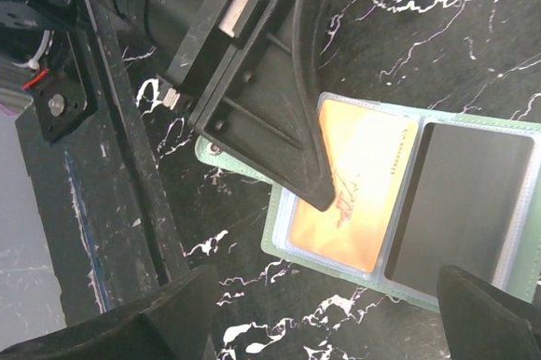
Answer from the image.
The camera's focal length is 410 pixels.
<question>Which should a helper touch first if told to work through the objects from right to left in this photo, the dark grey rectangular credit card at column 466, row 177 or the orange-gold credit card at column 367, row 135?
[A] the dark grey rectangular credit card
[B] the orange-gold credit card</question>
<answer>[A] the dark grey rectangular credit card</answer>
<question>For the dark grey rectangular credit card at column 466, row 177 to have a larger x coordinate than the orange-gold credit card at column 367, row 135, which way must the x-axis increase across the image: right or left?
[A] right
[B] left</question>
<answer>[A] right</answer>
